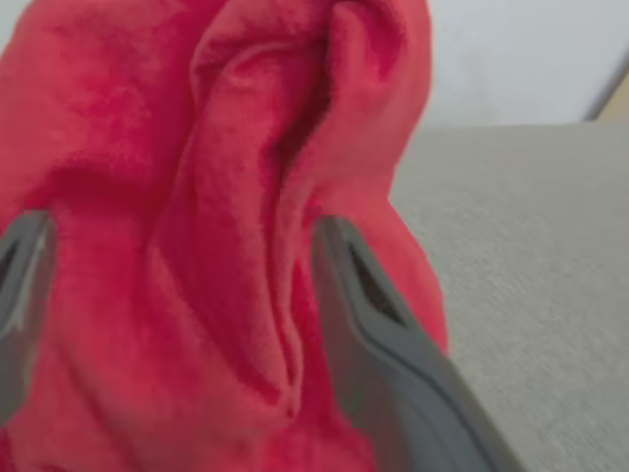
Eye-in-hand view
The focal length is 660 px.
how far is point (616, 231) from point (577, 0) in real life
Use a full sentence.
The distance separating point (577, 0) and point (616, 231) is roughly 57.9 centimetres.
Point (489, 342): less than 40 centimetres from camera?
Yes.
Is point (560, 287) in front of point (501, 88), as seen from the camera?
Yes.
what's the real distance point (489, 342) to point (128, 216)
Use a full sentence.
The straight-line distance between point (489, 342) and point (128, 216) is 20.3 centimetres.
